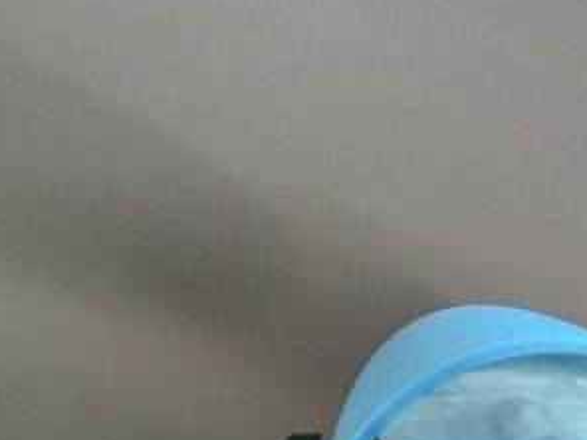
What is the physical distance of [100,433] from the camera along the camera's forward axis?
12.62 inches

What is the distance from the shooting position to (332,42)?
0.29 meters

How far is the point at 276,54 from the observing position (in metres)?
0.29

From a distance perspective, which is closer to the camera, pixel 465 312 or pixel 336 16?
pixel 465 312

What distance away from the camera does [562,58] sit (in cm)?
29.3

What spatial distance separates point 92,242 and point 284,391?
3.79 inches

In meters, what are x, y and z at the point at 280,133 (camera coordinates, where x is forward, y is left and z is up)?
(0.300, 0.004, 0.034)

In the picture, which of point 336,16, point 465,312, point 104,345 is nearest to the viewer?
point 465,312

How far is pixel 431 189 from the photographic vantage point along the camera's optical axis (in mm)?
302

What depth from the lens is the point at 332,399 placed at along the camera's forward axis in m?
0.32

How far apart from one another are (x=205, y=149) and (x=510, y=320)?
0.566 feet

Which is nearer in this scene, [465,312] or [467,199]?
[465,312]

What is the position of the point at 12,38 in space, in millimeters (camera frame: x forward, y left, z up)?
(295, 104, 68)

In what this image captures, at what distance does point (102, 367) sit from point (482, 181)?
168 millimetres

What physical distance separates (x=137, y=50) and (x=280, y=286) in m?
0.11

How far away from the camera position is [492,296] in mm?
309

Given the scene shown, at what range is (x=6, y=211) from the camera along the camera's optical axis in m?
0.31

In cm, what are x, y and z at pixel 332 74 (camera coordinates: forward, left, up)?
(29.5, -1.5, 5.6)

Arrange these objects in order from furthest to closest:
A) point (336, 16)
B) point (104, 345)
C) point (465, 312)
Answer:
point (104, 345) > point (336, 16) > point (465, 312)

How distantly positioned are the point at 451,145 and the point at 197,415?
149 mm

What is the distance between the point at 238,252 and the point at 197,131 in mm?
50

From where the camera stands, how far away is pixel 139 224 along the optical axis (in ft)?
1.00

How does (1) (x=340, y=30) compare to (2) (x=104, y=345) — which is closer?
(1) (x=340, y=30)
